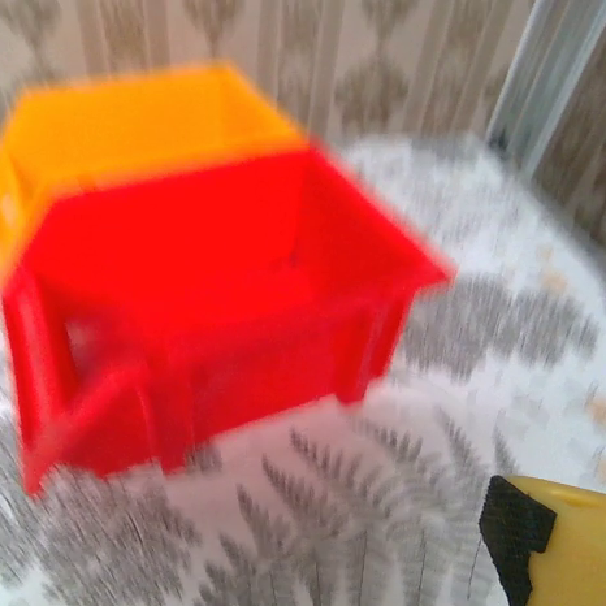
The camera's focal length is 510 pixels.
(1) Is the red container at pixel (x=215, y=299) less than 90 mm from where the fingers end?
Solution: no
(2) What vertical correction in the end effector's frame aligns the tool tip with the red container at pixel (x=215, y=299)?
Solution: 48 mm down
